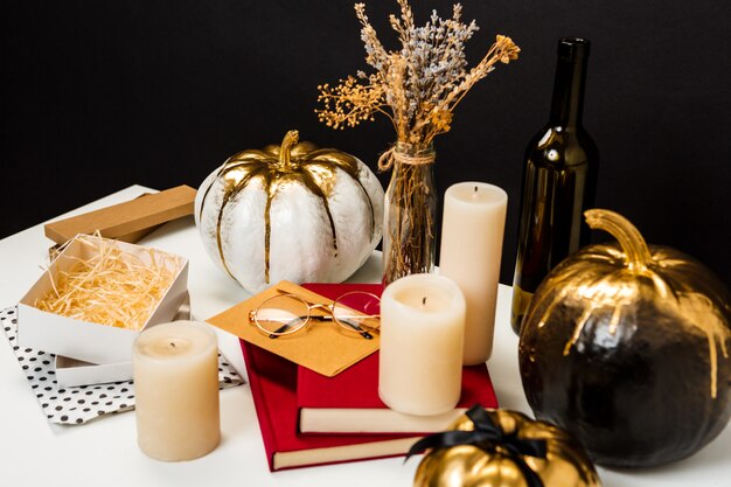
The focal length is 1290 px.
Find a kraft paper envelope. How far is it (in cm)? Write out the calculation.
Location: (301, 342)
Edges: (208, 319), (371, 353)
Span in pixels = √((371 − 208)² + (353 − 319)²) = 167 px
Physical span ≈ 15.4 cm
Distance = focal length × physical span / span in pixels = 1290 × 15.4 / 167 = 119.0 cm
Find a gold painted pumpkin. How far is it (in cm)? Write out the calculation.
Location: (289, 215)
Edges: (197, 220), (382, 208)
Span in pixels = √((382 − 197)² + (220 − 208)²) = 185 px
Physical span ≈ 19.3 cm
Distance = focal length × physical span / span in pixels = 1290 × 19.3 / 185 = 134.6 cm
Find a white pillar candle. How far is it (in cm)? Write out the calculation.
Location: (474, 257)
Edges: (472, 182), (479, 362)
Span in pixels = √((479 − 472)² + (362 − 182)²) = 180 px
Physical span ≈ 16.1 cm
Distance = focal length × physical span / span in pixels = 1290 × 16.1 / 180 = 115.4 cm
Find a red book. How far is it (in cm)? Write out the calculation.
Location: (362, 391)
Edges: (297, 380), (495, 405)
Span in pixels = √((495 − 297)² + (405 − 380)²) = 200 px
Physical span ≈ 17.2 cm
Distance = focal length × physical span / span in pixels = 1290 × 17.2 / 200 = 110.9 cm
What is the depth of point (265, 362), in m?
1.218
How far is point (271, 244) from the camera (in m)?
1.323
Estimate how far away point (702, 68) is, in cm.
141.7
